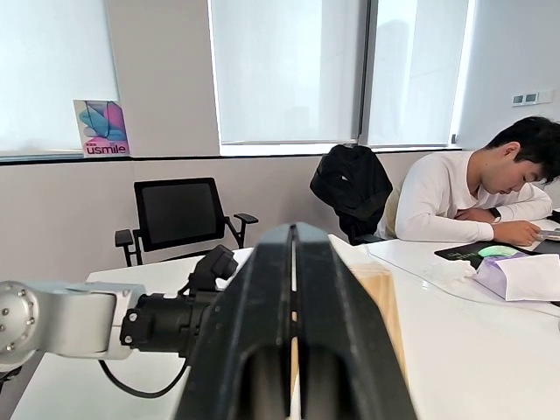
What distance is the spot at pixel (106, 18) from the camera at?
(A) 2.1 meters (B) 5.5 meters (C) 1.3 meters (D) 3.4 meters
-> (C)
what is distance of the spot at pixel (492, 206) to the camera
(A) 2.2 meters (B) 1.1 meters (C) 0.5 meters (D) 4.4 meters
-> (B)
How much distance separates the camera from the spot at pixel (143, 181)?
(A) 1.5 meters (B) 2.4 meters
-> (A)
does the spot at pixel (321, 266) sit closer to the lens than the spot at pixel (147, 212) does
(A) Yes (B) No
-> (A)
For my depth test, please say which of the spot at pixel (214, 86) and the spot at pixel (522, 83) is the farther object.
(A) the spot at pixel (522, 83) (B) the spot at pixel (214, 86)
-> (A)
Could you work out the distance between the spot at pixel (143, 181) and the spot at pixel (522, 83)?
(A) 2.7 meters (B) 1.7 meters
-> (A)
